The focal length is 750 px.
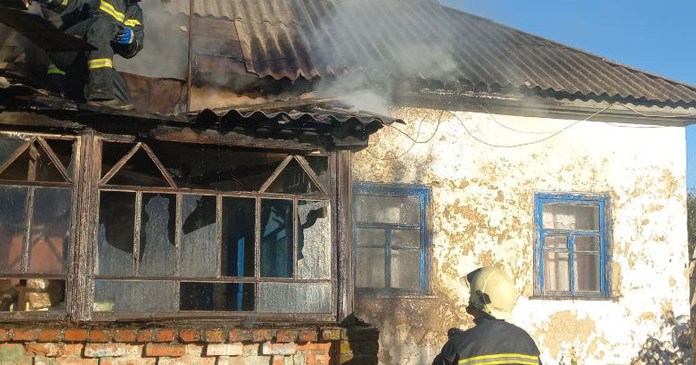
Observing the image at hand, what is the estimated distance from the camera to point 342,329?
599 centimetres

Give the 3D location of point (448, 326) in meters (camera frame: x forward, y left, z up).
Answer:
(9.25, -1.24, -1.77)

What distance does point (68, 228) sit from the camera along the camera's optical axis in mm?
5875

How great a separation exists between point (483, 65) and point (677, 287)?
13.4 ft

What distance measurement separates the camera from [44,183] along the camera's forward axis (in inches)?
231

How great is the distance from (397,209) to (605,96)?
3153 millimetres

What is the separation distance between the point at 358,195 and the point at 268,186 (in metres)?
2.85

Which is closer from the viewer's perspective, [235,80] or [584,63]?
[235,80]

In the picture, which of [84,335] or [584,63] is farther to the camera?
[584,63]

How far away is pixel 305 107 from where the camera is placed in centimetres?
726

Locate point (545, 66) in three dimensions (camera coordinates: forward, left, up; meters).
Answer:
(10.67, -2.85, 1.67)

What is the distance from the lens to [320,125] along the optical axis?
617 cm

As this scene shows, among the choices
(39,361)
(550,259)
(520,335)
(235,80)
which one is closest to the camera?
(520,335)

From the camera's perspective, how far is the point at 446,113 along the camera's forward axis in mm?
9571

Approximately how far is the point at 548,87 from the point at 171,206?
4.95 m

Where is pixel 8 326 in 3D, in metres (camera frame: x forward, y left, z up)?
(5.47, 2.45, -1.03)

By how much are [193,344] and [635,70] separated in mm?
8228

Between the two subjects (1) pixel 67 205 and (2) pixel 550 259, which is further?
(2) pixel 550 259

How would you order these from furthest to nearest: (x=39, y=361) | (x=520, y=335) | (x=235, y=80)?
(x=235, y=80), (x=39, y=361), (x=520, y=335)

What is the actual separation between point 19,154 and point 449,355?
11.9 feet

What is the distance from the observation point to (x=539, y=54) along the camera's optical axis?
1130 centimetres

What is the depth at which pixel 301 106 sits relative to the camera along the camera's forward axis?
24.6 feet

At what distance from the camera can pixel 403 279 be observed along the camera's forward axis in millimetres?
9334
